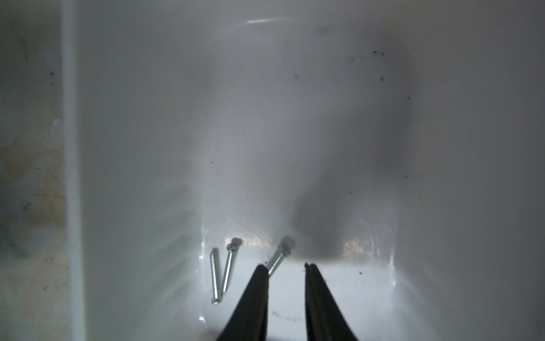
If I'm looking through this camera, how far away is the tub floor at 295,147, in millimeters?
120
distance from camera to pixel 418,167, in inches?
4.5
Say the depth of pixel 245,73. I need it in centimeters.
12.0
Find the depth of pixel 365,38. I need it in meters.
0.112
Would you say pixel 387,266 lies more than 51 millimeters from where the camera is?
yes
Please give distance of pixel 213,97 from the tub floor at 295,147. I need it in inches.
2.4
